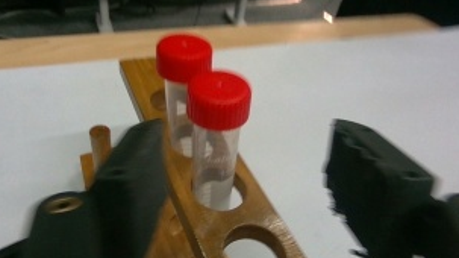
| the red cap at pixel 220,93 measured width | 2.0 cm. |
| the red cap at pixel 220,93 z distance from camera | 10.3 cm. |
